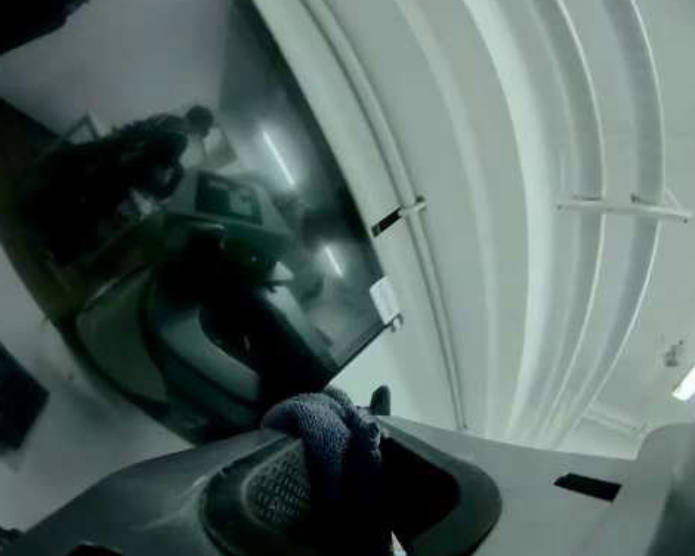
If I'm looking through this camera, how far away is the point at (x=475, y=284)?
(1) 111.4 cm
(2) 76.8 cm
2
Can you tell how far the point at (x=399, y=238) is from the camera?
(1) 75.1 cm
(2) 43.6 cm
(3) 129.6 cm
1
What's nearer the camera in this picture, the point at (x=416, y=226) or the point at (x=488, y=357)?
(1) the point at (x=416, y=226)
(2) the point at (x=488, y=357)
1
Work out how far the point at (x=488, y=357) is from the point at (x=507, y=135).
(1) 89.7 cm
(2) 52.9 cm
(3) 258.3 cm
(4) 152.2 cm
1
